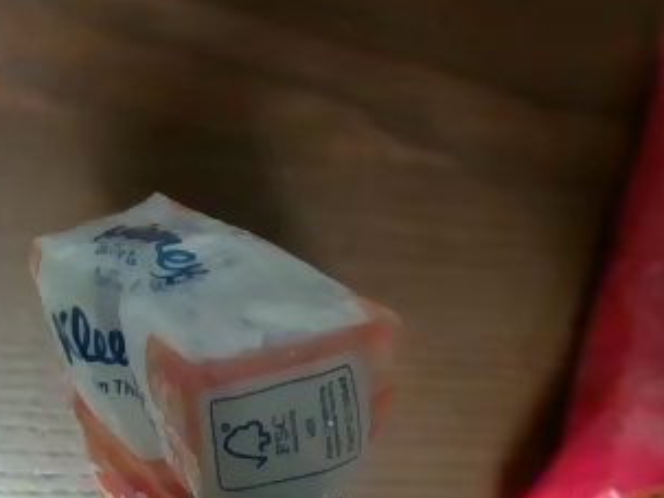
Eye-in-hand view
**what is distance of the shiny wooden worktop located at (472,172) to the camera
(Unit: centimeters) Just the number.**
20.2

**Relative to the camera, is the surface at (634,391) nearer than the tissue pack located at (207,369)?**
No.

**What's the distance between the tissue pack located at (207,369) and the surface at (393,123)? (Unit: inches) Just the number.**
5.2

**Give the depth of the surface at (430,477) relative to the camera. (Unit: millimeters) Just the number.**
200

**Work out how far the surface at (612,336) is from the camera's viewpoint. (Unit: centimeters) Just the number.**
20.1

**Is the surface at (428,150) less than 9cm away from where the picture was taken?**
No.

